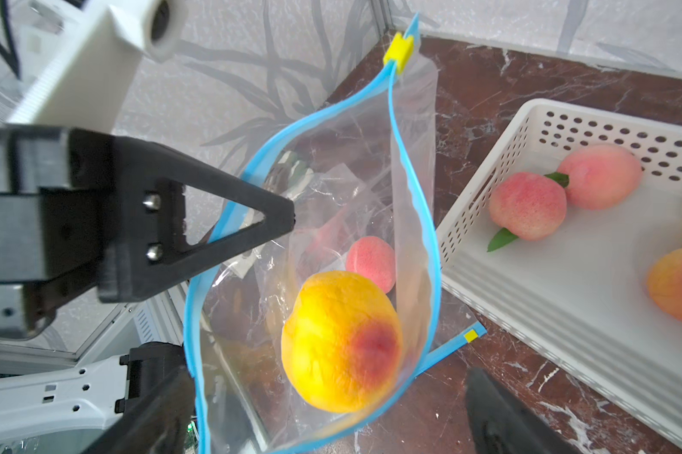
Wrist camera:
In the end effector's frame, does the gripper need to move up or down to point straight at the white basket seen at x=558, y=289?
Down.
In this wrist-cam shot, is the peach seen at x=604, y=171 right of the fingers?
Yes.
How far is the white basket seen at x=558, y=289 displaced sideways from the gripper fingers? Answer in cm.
Right 27.0 cm.
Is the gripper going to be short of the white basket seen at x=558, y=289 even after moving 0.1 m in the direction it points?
Yes.
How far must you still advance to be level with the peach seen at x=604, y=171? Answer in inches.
9.6 in.
